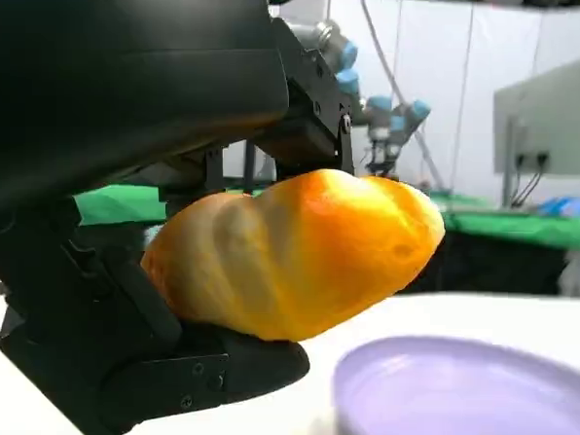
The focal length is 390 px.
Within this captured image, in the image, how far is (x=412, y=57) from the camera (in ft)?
6.438

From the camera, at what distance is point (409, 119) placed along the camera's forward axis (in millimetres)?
1397

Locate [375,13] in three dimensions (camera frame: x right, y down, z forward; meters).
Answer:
(0.428, -1.032, 1.920)

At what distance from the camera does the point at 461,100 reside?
6.545ft

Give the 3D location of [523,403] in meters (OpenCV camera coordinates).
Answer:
(0.168, 0.135, 0.270)

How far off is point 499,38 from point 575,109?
94.6 cm

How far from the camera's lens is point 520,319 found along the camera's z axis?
0.477m

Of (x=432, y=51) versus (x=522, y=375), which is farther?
(x=432, y=51)

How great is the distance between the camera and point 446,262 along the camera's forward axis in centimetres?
85.7

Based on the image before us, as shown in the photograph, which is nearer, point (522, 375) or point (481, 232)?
point (522, 375)

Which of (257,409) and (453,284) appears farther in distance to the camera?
(453,284)

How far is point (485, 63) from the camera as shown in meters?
1.961

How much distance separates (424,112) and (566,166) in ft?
1.671

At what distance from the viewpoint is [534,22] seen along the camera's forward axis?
1922mm

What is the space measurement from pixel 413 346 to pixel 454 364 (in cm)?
3.6

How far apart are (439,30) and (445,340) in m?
2.031

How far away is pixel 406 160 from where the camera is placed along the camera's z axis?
6.391ft

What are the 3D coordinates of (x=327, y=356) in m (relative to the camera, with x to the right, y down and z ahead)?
(0.034, 0.127, 0.346)

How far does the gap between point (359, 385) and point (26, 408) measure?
21.8cm

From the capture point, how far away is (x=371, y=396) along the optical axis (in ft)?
0.857

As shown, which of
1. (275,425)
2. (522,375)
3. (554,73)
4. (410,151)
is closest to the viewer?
(275,425)

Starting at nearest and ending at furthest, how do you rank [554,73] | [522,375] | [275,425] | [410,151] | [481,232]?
[275,425]
[522,375]
[481,232]
[554,73]
[410,151]

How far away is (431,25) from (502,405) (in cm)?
208.5
